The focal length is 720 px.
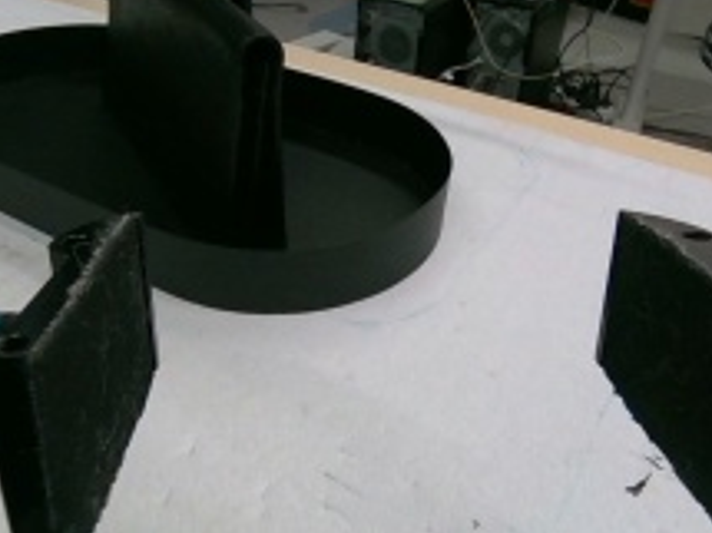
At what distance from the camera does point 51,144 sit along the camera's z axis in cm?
37.6

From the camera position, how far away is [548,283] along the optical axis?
30.0 centimetres

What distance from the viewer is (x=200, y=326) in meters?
0.266

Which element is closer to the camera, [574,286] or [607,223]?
[574,286]

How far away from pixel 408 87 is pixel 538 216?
0.572 ft

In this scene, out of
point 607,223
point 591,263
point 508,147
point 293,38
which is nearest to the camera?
point 591,263

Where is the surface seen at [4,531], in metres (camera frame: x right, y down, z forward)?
(-0.098, 0.074, 0.192)

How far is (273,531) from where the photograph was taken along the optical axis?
19.8 cm

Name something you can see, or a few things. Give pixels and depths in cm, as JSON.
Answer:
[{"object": "upright black block", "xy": [190, 87], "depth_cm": 29.2}, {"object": "black oval tray", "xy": [399, 246], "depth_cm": 28.0}]

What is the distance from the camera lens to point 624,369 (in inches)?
4.28

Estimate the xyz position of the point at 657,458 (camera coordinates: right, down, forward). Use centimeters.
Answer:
(9.5, 6.1, 22.8)

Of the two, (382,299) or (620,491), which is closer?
(620,491)

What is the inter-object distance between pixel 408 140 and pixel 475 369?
145mm

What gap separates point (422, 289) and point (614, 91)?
1.871 meters

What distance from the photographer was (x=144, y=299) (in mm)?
107

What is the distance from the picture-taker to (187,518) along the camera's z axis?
200 mm

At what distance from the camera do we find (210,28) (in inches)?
10.41

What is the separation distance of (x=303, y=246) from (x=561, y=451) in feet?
0.456
